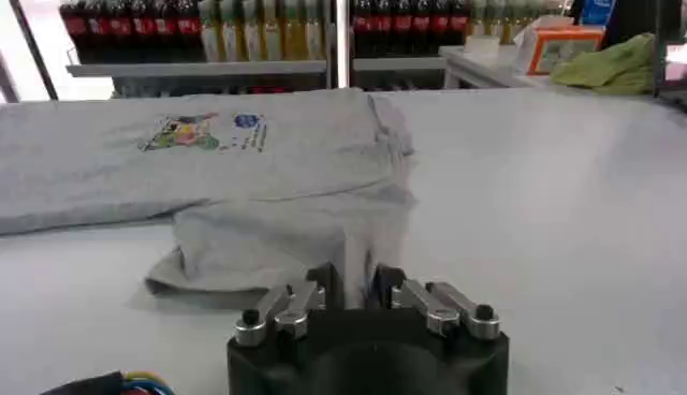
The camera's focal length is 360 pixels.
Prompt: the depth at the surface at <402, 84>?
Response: About 1.390 m from the camera.

